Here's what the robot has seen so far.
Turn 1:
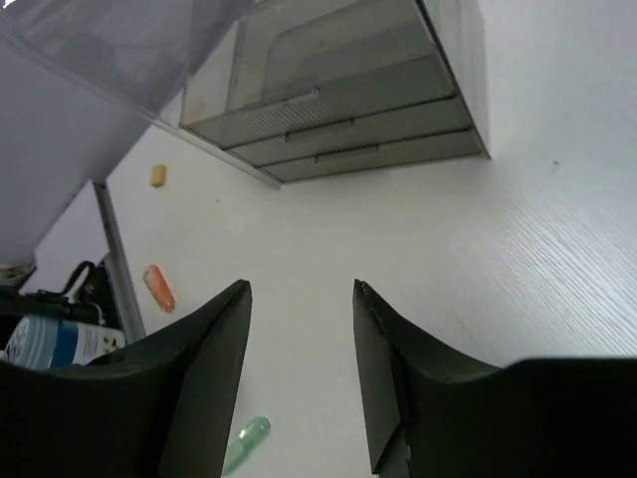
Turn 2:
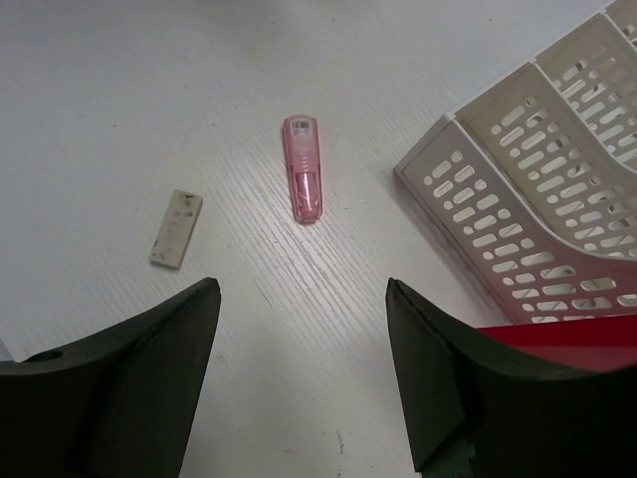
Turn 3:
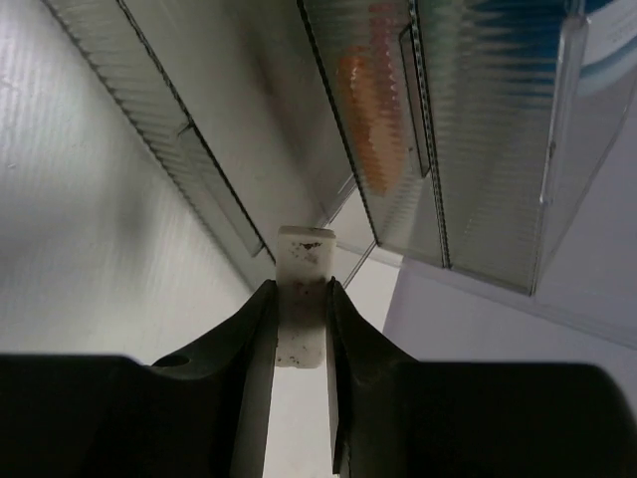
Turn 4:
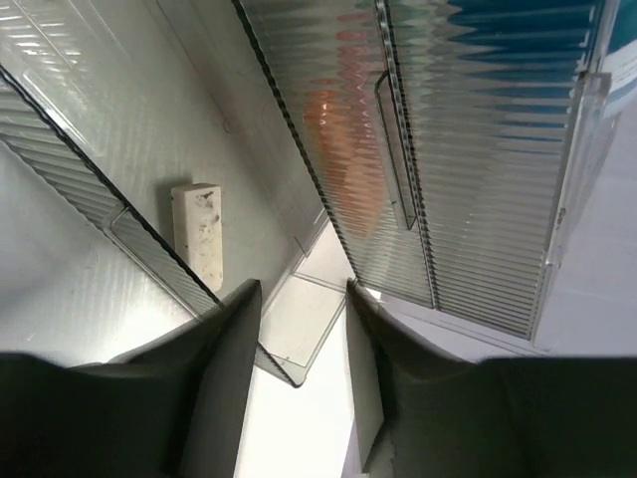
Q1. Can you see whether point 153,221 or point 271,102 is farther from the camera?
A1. point 271,102

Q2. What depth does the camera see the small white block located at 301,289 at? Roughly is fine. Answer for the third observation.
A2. 15 cm

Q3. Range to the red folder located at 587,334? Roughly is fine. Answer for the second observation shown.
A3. 16 cm

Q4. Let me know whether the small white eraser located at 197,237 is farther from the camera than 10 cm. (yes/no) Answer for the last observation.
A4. yes

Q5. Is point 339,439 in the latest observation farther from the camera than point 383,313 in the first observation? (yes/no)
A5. yes

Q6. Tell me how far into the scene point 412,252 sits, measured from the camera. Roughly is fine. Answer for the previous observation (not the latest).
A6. 26 cm

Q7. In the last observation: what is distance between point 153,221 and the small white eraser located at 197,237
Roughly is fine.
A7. 2 cm

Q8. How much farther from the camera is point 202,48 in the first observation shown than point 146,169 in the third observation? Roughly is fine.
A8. 19 cm

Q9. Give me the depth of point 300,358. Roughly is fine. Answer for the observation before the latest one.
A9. 16 cm

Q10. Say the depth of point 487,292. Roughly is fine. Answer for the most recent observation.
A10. 18 cm

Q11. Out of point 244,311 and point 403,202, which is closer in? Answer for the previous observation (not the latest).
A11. point 244,311

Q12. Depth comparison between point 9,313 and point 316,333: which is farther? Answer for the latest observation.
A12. point 316,333

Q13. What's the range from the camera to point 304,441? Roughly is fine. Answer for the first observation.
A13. 40 cm

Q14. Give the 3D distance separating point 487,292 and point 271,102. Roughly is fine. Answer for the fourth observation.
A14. 16 cm

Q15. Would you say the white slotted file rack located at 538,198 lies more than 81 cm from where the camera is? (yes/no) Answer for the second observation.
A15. no

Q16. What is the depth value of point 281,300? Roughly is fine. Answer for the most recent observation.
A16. 28 cm

